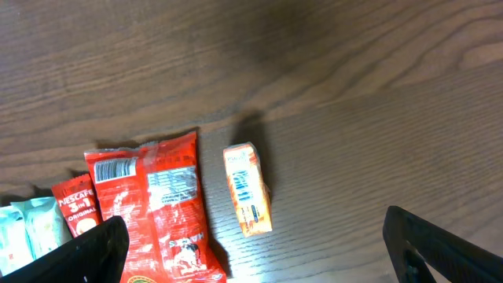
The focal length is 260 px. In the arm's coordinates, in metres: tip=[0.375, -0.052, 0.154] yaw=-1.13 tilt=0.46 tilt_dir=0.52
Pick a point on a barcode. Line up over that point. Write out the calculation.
Barcode: at (112, 169)
Going straight down, the gripper lands at: (254, 187)
Offset right in the picture ≈ -0.133 m
Offset up in the picture ≈ 0.011 m
Picture right, in the arm's axes = (cos(yaw), sin(yaw)) = (cos(-1.13), sin(-1.13)) = (0.427, -0.904)
Picture up, in the arm's axes = (-sin(yaw), cos(yaw)) = (0.904, 0.427)
Move = offset right × picture right + offset up × picture up = -0.133 × (0.427, -0.904) + 0.011 × (0.904, 0.427) = (-0.047, 0.125) m
Target = tip + move = (0.375, -0.052) + (-0.047, 0.125) = (0.328, 0.073) m
Length of the move = √((-0.047)² + 0.125²) = 0.134 m
Already lined up (within 0.02 m)? 0.134 ≥ 0.02, so no
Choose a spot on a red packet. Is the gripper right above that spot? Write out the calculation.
Red packet: at (74, 192)
Going straight down, the gripper lands at: (254, 187)
Offset right in the picture ≈ -0.178 m
Offset up in the picture ≈ -0.014 m
Picture right, in the arm's axes = (cos(yaw), sin(yaw)) = (cos(-1.13), sin(-1.13)) = (0.427, -0.904)
Picture up, in the arm's axes = (-sin(yaw), cos(yaw)) = (0.904, 0.427)
Move = offset right × picture right + offset up × picture up = -0.178 × (0.427, -0.904) + (-0.014) × (0.904, 0.427) = (-0.089, 0.155) m
Target = tip + move = (0.375, -0.052) + (-0.089, 0.155) = (0.286, 0.103) m
Length of the move = √((-0.089)² + 0.155²) = 0.179 m
Lined up (within 0.02 m)? 0.179 ≥ 0.02, so no
